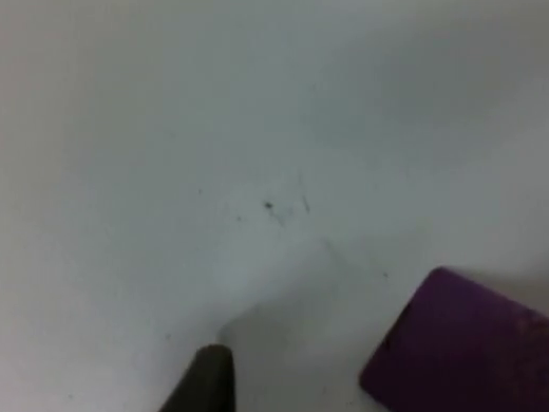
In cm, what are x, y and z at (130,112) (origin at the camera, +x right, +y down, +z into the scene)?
(-3.1, -2.0, 13.8)

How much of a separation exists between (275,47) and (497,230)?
63mm

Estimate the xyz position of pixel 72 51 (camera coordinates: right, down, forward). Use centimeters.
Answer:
(-4.3, -3.3, 13.9)

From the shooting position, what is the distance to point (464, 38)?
14.8cm

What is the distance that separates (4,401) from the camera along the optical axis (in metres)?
0.13

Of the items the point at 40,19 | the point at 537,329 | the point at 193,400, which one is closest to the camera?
the point at 193,400

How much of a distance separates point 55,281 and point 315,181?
5.8 centimetres

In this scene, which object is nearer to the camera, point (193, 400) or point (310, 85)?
point (193, 400)

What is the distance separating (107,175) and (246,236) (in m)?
0.03

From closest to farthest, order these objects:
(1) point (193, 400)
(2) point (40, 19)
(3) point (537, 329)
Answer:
(1) point (193, 400) < (3) point (537, 329) < (2) point (40, 19)

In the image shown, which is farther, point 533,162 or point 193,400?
point 533,162

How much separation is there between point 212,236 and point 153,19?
49 millimetres

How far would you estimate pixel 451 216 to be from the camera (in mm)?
141

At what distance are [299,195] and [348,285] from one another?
0.02m

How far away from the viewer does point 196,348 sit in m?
0.13

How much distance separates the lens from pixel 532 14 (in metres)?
0.15

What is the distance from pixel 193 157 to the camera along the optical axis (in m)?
0.14

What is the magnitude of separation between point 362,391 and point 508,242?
4.5cm

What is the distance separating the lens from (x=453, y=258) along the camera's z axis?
0.14m

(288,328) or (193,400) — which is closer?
(193,400)

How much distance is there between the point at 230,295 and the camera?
13.4 centimetres

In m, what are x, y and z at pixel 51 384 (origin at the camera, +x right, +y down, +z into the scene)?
(-0.044, 0.035, 0.128)

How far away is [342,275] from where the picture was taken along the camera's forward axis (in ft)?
0.45
